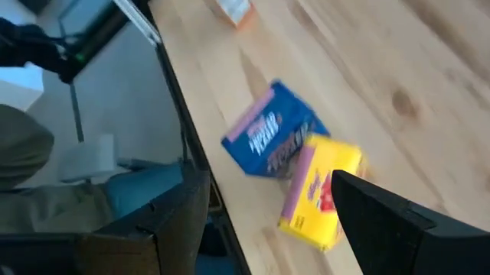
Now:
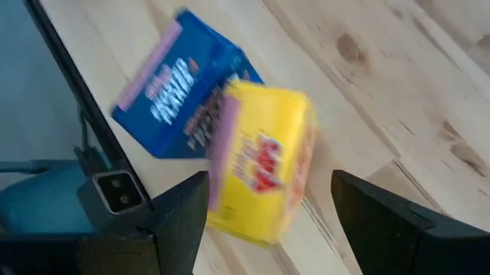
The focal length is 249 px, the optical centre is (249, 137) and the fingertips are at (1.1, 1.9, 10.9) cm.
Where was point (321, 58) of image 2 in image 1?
[376, 107]
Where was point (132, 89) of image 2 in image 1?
[238, 128]
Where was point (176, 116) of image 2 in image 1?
[264, 149]
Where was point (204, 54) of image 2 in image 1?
[286, 111]
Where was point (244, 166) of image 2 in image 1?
[313, 191]
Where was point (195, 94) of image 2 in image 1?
[278, 136]
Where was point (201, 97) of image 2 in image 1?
[282, 138]
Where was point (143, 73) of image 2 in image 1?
[246, 119]
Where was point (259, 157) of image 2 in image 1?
[324, 187]
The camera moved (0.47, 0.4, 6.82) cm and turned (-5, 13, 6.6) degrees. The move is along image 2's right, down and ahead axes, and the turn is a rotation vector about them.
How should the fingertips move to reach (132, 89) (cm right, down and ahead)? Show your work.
In image 1: (238, 128)
Lens distortion: small
With the camera's turn undone = (238, 128) rotated by (5, -13, -6.6) degrees = (177, 110)
Parallax in x = 177 − 132 = 45 px
Pixels from centre = 177 − 249 = -72 px
Depth = (focal length × move right − pixels from centre × move ahead) ÷ parallax = (249 × 0.47 − (-72) × 6.82) ÷ 45 = (117.03 − (-491.04)) ÷ 45 = 608.07 ÷ 45 = 13.5 cm
Right of the camera = (x − centre x) × depth ÷ focal length = (132 − 249) × 13.5 ÷ 249 = -6.3 cm
Down from the camera = (y − centre y) × depth ÷ focal length = (89 − 137) × 13.5 ÷ 249 = -2.6 cm
Offset = (right, down, depth) − fingertips = (-6.3, -2.6, 13.5) − (1.1, 1.9, 10.9) = (-7.4, -4.5, 2.6) cm
Between the fingers? no
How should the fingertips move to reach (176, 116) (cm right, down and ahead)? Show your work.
In image 1: (264, 149)
Lens distortion: small
With the camera's turn undone = (264, 149) rotated by (5, -13, -6.6) degrees = (207, 129)
Parallax in x = 207 − 176 = 31 px
Pixels from centre = 207 − 249 = -42 px
Depth = (focal length × move right − pixels from centre × move ahead) ÷ parallax = (249 × 0.47 − (-42) × 6.82) ÷ 31 = (117.03 − (-286.44)) ÷ 31 = 403.47 ÷ 31 = 13.0 cm
Right of the camera = (x − centre x) × depth ÷ focal length = (176 − 249) × 13.0 ÷ 249 = -3.8 cm
Down from the camera = (y − centre y) × depth ÷ focal length = (116 − 137) × 13.0 ÷ 249 = -1.1 cm
Offset = (right, down, depth) − fingertips = (-3.8, -1.1, 13.0) − (1.1, 1.9, 10.9) = (-4.9, -3.0, 2.1) cm
Between the fingers? no
